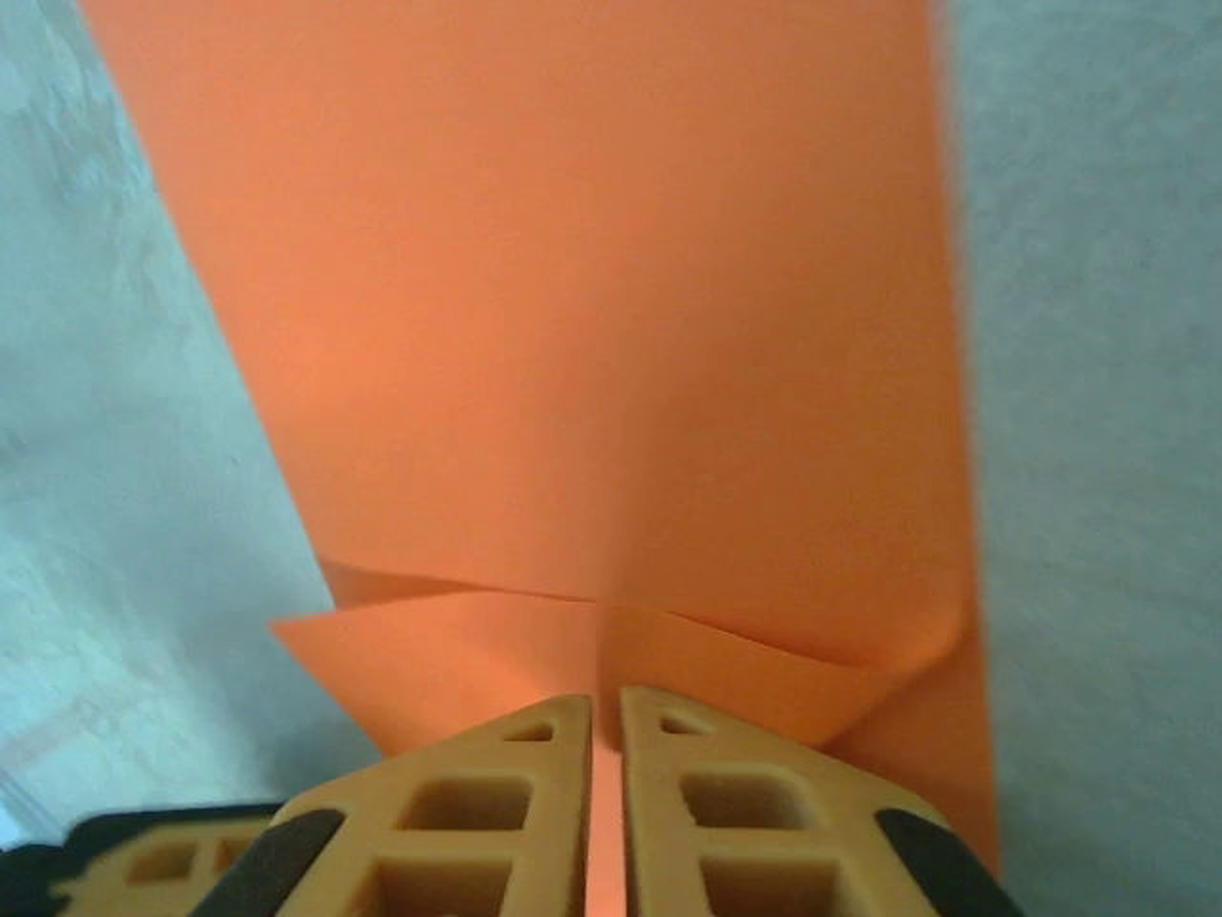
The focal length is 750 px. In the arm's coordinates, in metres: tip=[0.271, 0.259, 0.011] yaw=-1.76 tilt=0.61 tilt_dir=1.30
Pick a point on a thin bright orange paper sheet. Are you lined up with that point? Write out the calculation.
Thin bright orange paper sheet: at (579, 281)
Spot straight below the gripper: (618, 718)
Error right in the picture ~ -0.003 m
Error up in the picture ~ 0.054 m
Picture right, in the arm's axes = (cos(yaw), sin(yaw)) = (cos(-1.76), sin(-1.76)) = (-0.188, -0.982)
Picture up, in the arm's axes = (-sin(yaw), cos(yaw)) = (0.982, -0.188)
Move = error right * picture right + error up * picture up = -0.003 * (-0.188, -0.982) + 0.054 * (0.982, -0.188) = (0.054, -0.007) m
New position = tip + move = (0.271, 0.259) + (0.054, -0.007) = (0.325, 0.252) m
Distance to move = sqrt(0.054**2 + (-0.007)**2) = 0.054 m
Lined up (within 0.02 m)? 0.054 >= 0.02, so no
